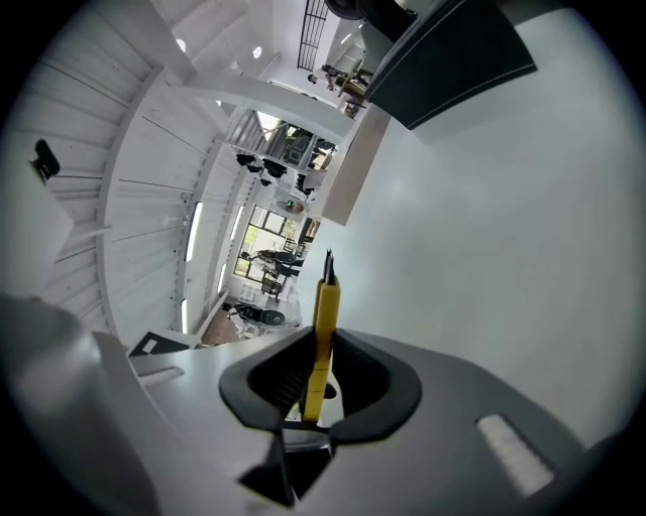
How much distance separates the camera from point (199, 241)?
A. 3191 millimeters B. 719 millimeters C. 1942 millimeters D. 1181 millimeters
A.

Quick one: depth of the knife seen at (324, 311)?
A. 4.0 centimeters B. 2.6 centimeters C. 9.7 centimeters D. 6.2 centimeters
C.

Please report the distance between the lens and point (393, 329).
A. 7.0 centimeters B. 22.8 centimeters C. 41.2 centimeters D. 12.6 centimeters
D.

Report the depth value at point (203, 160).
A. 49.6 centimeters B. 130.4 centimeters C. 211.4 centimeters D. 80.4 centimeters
C.

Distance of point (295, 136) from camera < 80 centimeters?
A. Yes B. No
B.

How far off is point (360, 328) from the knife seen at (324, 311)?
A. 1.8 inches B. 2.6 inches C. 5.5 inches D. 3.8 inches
D.

